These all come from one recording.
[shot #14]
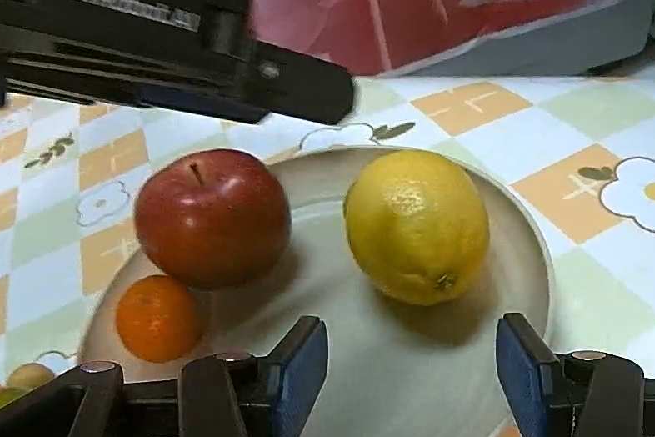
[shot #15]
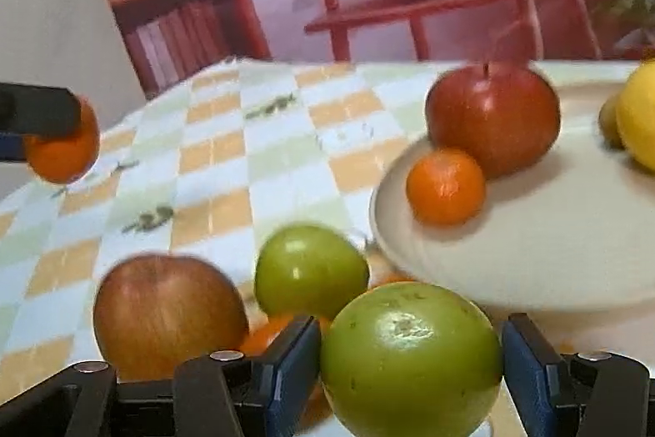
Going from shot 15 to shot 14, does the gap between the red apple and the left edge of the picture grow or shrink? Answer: shrink
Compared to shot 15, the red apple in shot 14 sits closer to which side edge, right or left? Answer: left
